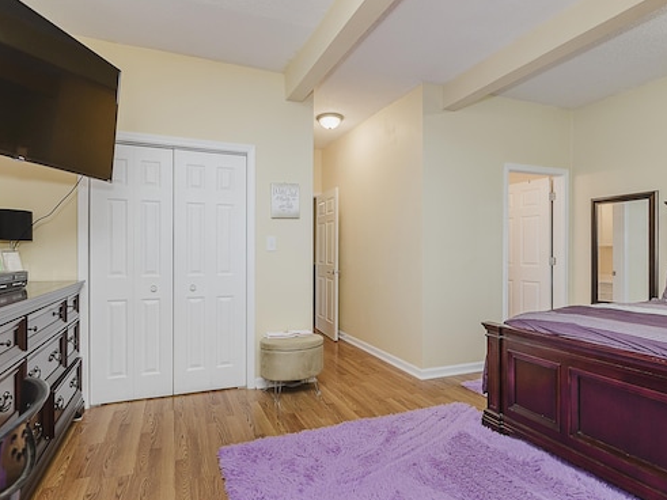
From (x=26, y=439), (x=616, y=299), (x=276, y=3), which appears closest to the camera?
(x=26, y=439)

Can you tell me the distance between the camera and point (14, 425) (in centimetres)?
67

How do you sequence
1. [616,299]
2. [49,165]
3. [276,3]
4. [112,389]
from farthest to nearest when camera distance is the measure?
[616,299]
[112,389]
[276,3]
[49,165]

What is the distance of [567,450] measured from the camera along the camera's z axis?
2138 millimetres

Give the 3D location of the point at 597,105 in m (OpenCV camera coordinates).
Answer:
(2.77, -1.54, 4.29)

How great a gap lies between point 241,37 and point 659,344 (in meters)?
3.02

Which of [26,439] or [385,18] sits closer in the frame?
[26,439]

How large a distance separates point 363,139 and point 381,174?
0.64m

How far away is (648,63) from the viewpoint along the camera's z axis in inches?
136

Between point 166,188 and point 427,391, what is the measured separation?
2687 mm

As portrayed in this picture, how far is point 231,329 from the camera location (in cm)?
318

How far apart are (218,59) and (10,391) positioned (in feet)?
8.77

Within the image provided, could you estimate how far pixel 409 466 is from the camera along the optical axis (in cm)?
208

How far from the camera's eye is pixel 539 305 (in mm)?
4674

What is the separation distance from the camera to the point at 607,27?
243cm

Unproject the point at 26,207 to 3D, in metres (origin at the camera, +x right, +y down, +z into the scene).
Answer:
(-2.16, -0.30, 2.52)

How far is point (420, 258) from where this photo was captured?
3.69m

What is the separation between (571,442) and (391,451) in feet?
3.03

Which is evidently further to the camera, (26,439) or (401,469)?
(401,469)

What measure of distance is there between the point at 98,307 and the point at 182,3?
85.9 inches

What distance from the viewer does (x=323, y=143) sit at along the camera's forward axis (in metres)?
5.63

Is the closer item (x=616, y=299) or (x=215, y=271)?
(x=215, y=271)

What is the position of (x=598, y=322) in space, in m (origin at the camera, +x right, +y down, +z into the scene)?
(1.41, 0.39, 2.20)
